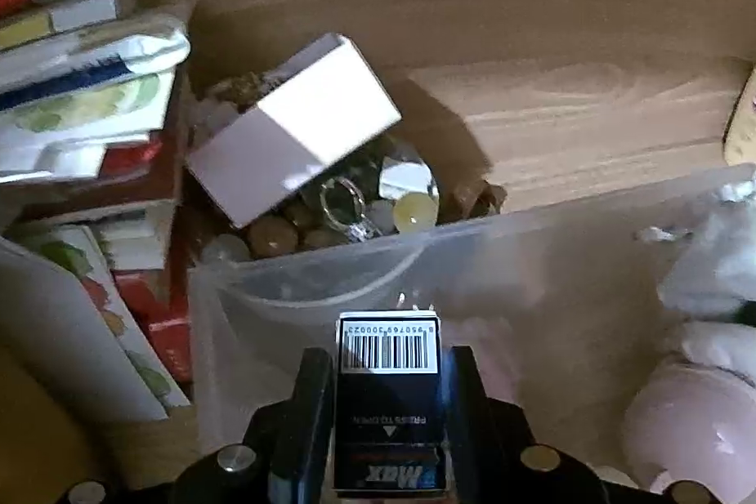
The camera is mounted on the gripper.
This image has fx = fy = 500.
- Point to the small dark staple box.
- x=387, y=404
